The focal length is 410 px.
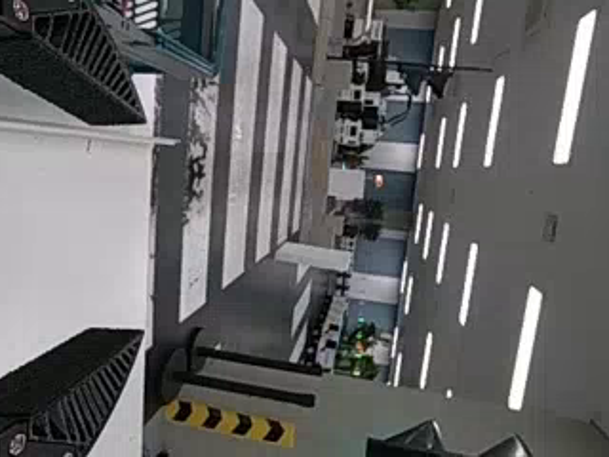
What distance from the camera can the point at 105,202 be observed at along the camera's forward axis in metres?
0.507

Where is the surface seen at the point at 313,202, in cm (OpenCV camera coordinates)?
(13.8, -44.7, 717.7)

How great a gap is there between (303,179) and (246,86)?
10.430 feet

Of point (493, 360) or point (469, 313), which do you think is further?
point (469, 313)

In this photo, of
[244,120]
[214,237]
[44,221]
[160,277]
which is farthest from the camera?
[244,120]

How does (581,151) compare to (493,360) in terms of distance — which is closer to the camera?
(581,151)

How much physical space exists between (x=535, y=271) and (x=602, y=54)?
75.83 inches

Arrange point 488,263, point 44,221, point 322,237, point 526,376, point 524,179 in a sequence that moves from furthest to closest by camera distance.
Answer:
point 322,237 → point 488,263 → point 524,179 → point 526,376 → point 44,221

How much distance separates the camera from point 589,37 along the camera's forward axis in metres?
3.471

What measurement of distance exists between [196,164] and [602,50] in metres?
3.249

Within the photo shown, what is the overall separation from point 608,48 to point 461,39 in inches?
261.96

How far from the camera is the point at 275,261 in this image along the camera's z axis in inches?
201.76

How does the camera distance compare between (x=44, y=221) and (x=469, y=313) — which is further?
(x=469, y=313)

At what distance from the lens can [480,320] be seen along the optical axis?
5542 mm

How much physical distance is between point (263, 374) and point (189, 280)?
3.133 ft

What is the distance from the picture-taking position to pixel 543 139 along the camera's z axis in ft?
13.847

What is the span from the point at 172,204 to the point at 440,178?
28.607ft

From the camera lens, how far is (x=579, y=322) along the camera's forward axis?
3112 mm

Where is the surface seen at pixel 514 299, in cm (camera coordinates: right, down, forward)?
(222.0, 75.6, 443.7)

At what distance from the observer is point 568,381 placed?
10.298 feet

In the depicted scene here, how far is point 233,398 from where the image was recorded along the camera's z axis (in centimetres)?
261.3

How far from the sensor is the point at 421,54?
13.469m

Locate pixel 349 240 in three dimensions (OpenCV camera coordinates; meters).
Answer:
(1.537, 0.428, 14.487)
